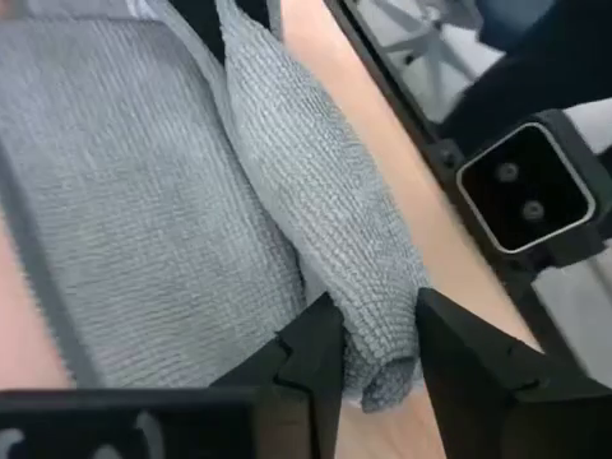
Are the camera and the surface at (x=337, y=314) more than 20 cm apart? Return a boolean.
False
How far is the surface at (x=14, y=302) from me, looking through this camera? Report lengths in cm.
10.4
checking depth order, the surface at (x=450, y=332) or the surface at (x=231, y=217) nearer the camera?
surface at (x=450, y=332)
